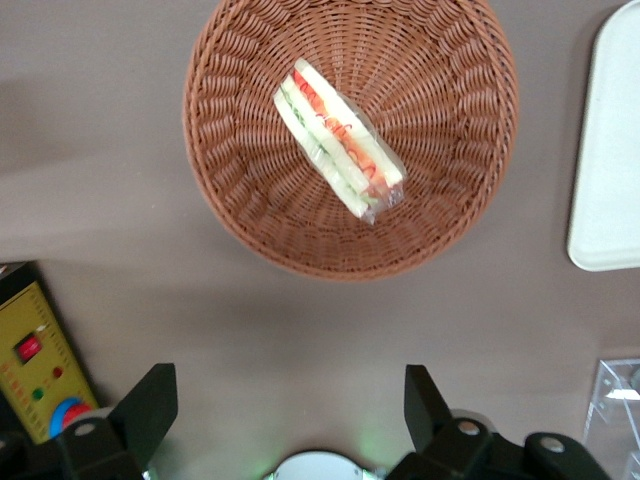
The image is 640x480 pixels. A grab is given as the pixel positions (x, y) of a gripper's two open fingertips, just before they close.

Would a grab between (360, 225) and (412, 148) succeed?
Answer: Yes

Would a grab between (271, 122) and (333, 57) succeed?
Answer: No

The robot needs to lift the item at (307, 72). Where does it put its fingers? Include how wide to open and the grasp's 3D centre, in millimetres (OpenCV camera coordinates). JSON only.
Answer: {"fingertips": [[314, 190], [388, 127]], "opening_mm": 77, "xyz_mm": [22, -68, 308]}

